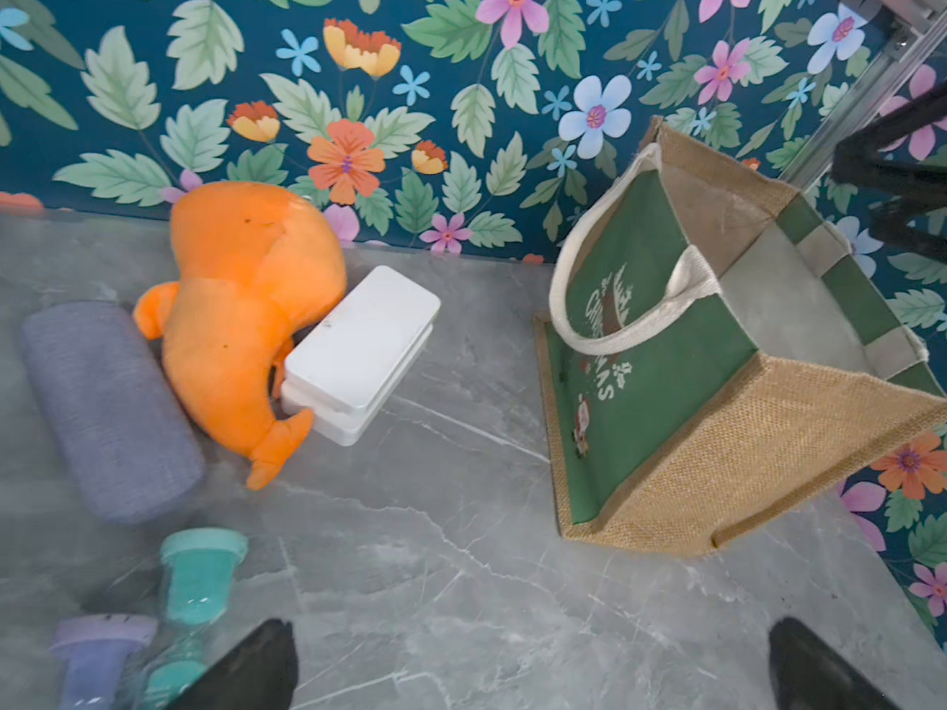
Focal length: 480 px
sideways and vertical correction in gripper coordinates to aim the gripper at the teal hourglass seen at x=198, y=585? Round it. 8 inches left, 5 inches down
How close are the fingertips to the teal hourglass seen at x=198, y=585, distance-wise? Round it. about 11 inches
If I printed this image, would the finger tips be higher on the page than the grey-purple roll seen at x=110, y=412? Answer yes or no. no
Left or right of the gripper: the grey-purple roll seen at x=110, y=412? left
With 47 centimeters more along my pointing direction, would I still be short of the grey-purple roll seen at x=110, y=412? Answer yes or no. no
